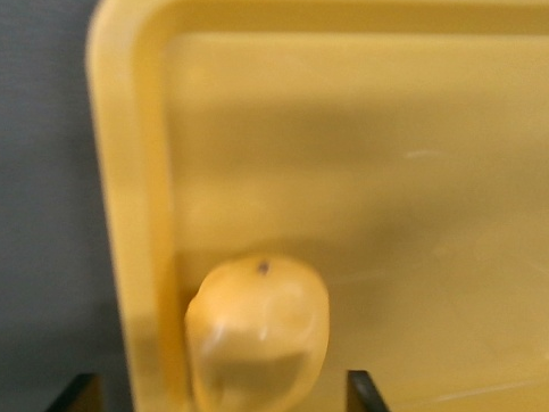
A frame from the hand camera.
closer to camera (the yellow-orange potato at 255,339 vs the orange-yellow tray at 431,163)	the yellow-orange potato
